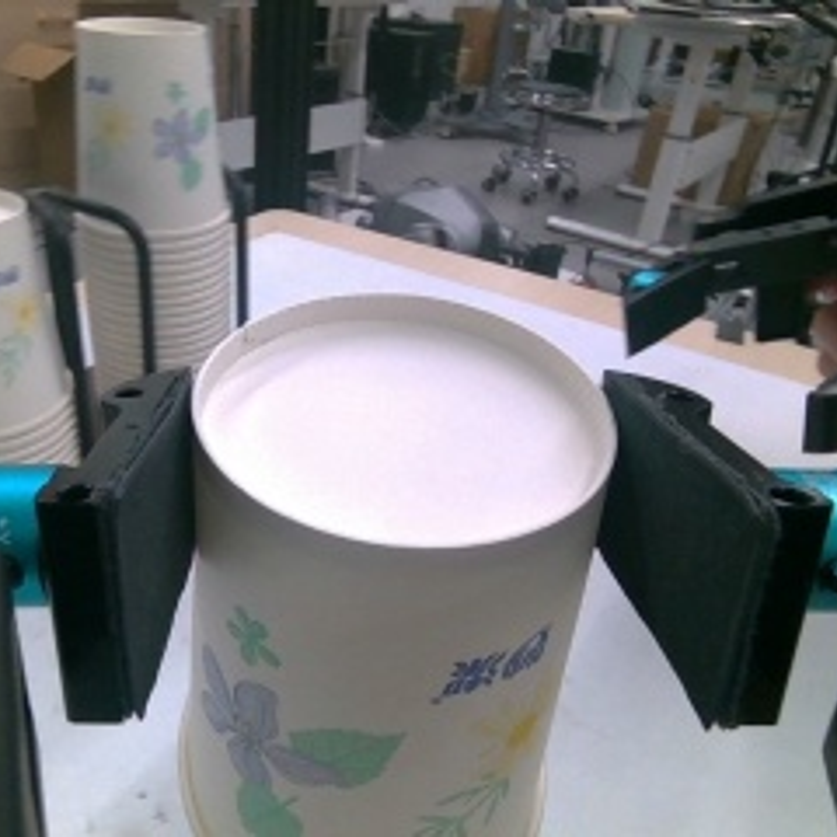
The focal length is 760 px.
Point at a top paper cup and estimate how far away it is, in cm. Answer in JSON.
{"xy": [144, 74], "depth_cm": 30.3}
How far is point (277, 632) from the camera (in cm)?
8.5
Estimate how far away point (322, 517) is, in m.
0.081
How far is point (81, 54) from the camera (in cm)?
30.9
